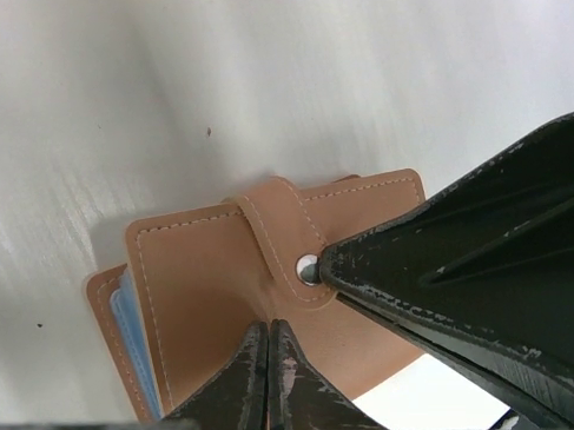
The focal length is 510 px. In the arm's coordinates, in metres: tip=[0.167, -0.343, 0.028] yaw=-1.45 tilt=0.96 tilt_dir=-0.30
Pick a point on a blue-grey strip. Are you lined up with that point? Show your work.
Blue-grey strip: pixel (130, 326)
Spot straight below the gripper: (235, 323)
Gap right in the image ~ -0.036 m
Gap up in the image ~ 0.003 m
Image right, in the arm's axes = (cos(yaw), sin(yaw)) = (cos(-1.45), sin(-1.45)) = (0.121, -0.993)
Image up, in the arm's axes = (-sin(yaw), cos(yaw)) = (0.993, 0.121)
Move = gap right * image right + gap up * image up = -0.036 * (0.121, -0.993) + 0.003 * (0.993, 0.121) = (-0.001, 0.036) m
Target = tip + move = (0.167, -0.343) + (-0.001, 0.036) = (0.166, -0.307) m
Distance to move = sqrt((-0.001)**2 + 0.036**2) = 0.036 m
Lined up (within 0.02 m)? 0.036 >= 0.02, so no
